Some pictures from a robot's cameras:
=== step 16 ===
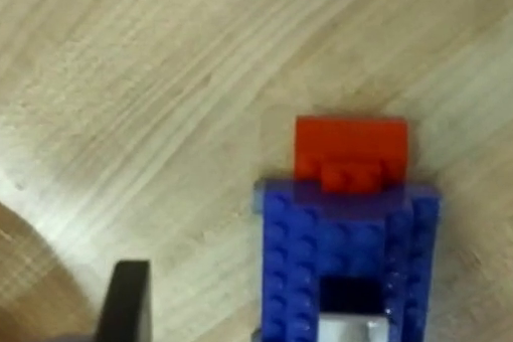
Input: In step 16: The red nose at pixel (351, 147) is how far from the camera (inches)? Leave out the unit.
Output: 8.3
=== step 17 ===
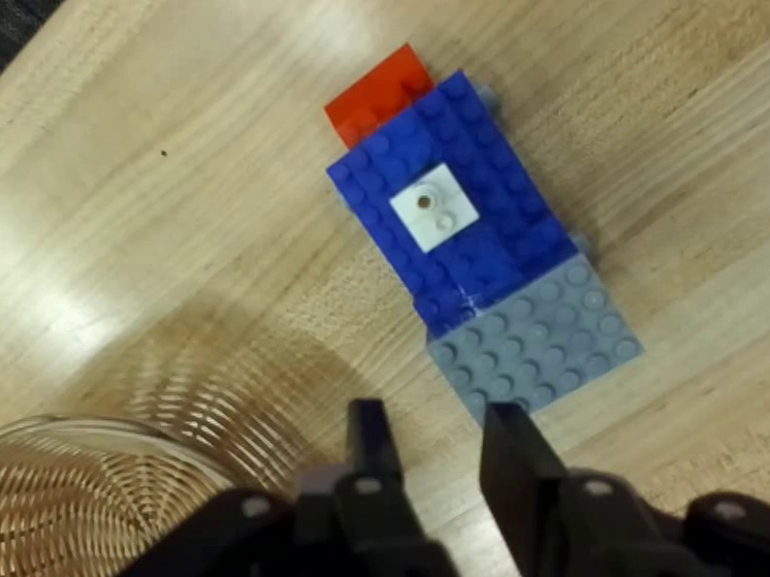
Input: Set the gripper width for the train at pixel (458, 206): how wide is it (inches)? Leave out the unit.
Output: 1.8
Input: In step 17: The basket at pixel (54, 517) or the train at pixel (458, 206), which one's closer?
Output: train
